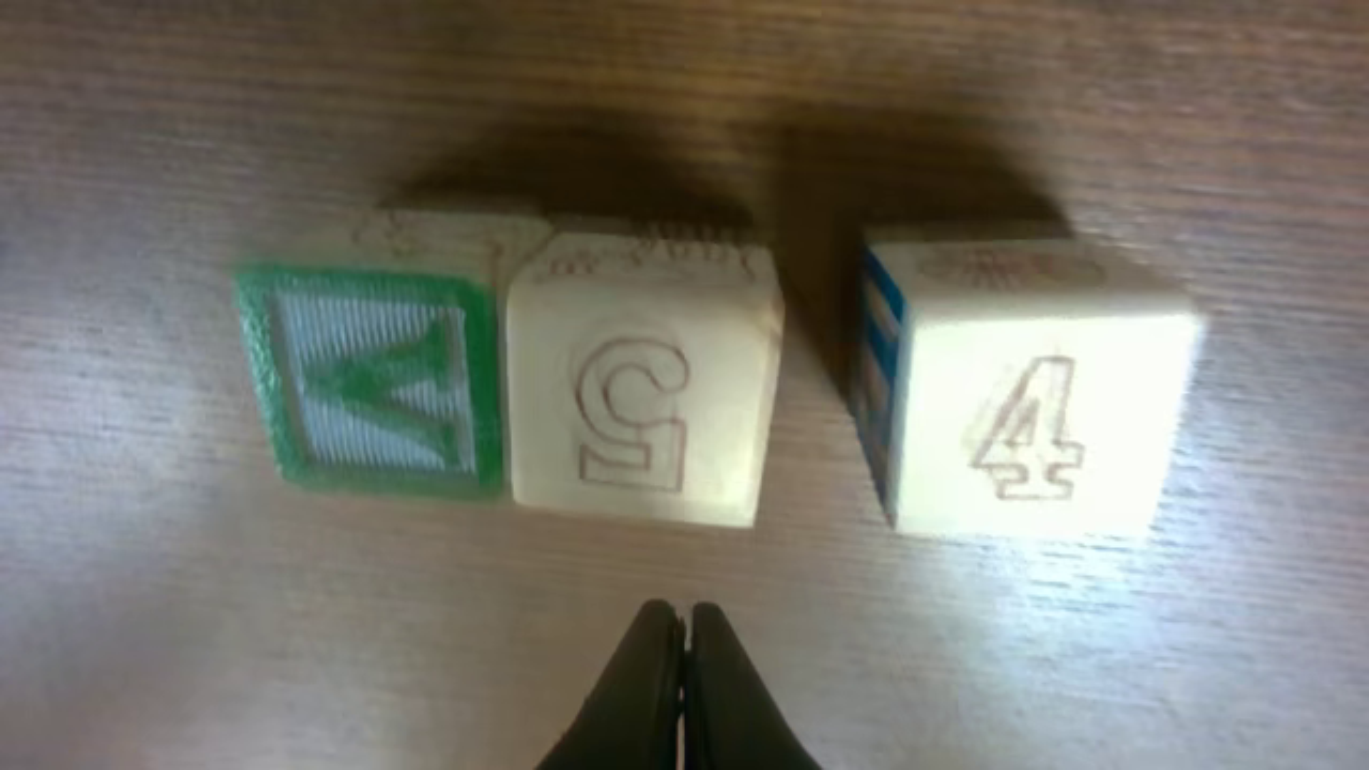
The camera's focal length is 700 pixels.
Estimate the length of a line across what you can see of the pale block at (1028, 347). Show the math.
Physical span ≈ 3.9 cm
Endpoints: (1021, 535), (1033, 240)
Apparent span = √((1033 − 1021)² + (535 − 240)²) = 295 px
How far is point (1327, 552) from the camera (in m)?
0.12
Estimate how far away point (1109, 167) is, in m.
0.10
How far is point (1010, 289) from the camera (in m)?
0.08
